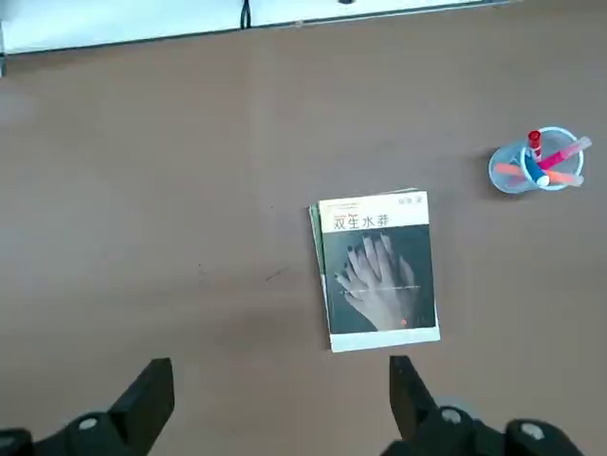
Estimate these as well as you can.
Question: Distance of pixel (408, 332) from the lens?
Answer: Around 58.4 centimeters.

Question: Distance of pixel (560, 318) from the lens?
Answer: Around 61.9 centimeters.

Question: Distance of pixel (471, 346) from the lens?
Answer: Around 62.1 centimeters.

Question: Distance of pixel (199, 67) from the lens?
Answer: Around 62.7 centimeters.

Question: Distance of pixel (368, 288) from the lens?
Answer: Around 57.6 centimeters.

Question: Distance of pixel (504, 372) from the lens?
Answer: Around 61.9 centimeters.

